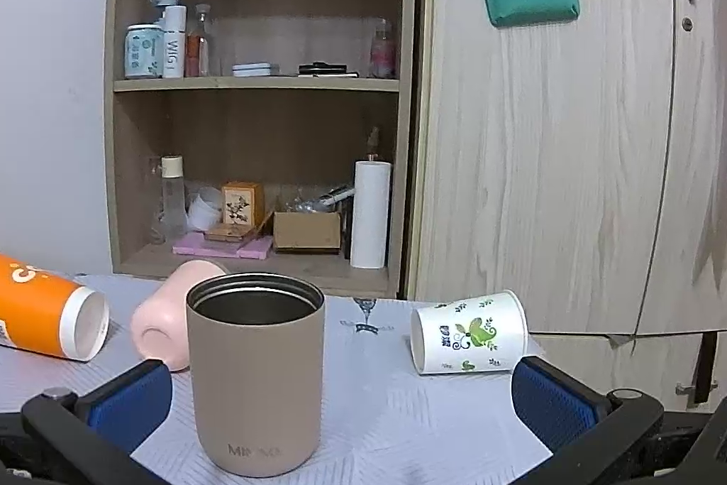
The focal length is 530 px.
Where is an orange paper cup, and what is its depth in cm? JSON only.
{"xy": [5, 302], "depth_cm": 35.9}
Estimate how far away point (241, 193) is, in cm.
100.1
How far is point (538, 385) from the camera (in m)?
0.12
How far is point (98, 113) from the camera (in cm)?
113.2
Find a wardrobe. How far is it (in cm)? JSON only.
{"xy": [572, 173], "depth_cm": 70.7}
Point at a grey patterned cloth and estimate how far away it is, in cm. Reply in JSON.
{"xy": [407, 439], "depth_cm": 32.5}
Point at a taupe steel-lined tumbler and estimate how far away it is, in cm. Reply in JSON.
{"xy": [253, 327], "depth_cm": 24.8}
